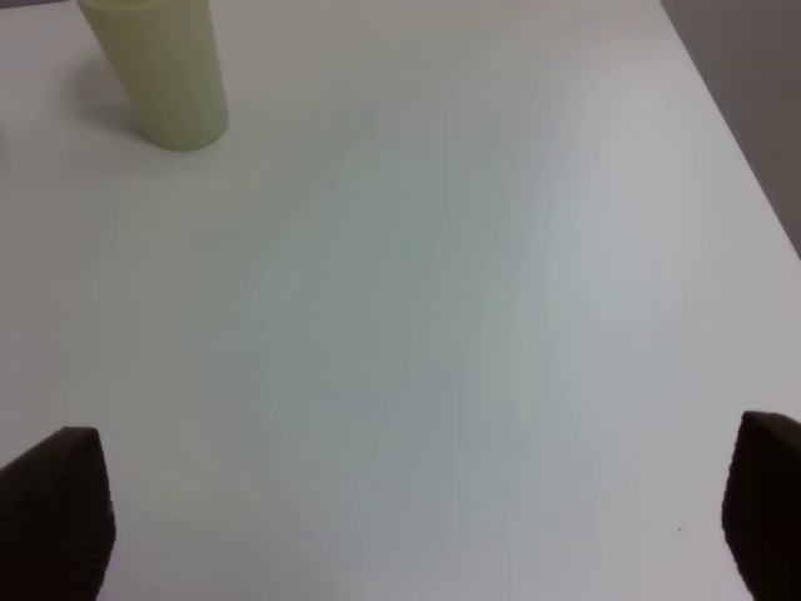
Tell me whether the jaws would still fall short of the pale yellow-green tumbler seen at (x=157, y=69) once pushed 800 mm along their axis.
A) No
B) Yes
A) No
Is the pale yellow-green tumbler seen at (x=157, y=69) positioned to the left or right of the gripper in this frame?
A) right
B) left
B) left
